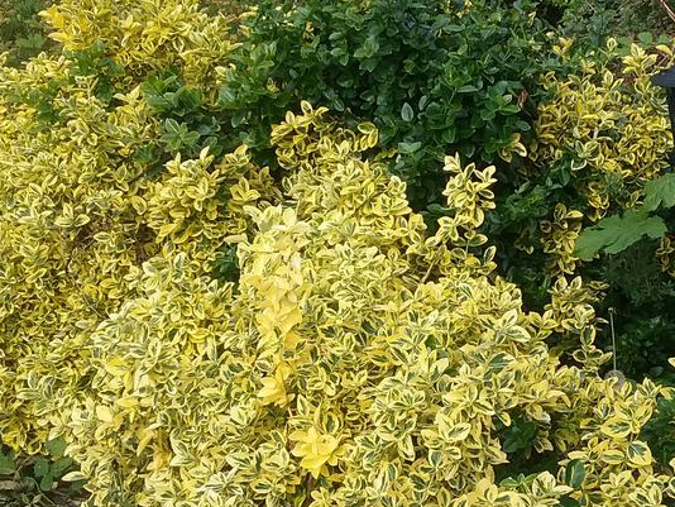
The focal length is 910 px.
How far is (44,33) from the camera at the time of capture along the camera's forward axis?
602 centimetres

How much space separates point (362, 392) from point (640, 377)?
1.38m

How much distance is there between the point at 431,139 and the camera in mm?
2959

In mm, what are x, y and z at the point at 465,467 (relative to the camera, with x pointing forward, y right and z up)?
(2070, 297, -495)

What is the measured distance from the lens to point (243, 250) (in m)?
2.54

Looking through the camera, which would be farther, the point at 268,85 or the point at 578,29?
the point at 578,29

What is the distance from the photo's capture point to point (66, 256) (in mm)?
3591

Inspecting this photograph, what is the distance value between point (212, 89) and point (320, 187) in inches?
38.6

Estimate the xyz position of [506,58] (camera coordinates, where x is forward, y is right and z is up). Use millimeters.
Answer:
(3053, 569, 653)

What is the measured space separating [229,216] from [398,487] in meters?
1.48

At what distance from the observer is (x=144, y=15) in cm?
370

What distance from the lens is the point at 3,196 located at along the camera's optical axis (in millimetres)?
3705

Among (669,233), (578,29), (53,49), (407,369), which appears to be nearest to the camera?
(407,369)

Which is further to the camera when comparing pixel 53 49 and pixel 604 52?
pixel 53 49

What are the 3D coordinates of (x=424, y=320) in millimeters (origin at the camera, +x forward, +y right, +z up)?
(2232, 215, -166)

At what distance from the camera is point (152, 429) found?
101 inches

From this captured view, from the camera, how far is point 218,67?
3531 mm

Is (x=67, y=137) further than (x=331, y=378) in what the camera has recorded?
Yes

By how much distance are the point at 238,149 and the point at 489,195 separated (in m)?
0.92

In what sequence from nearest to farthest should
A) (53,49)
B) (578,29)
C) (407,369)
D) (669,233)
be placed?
(407,369) → (669,233) → (578,29) → (53,49)

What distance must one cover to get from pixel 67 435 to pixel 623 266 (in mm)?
1942

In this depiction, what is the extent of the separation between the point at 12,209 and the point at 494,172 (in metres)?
1.88

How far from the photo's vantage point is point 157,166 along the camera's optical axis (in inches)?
138
